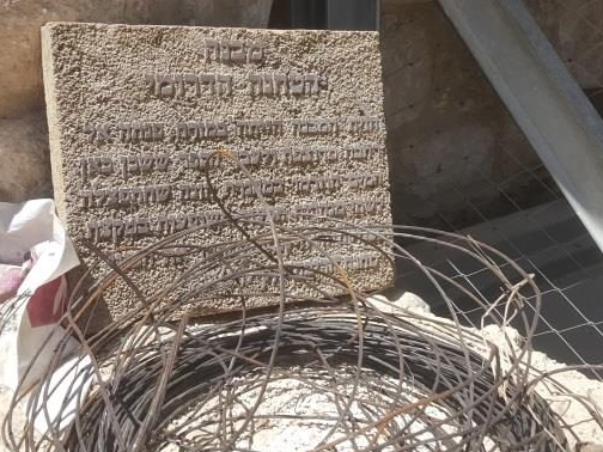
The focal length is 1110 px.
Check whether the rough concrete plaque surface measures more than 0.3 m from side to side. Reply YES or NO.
YES

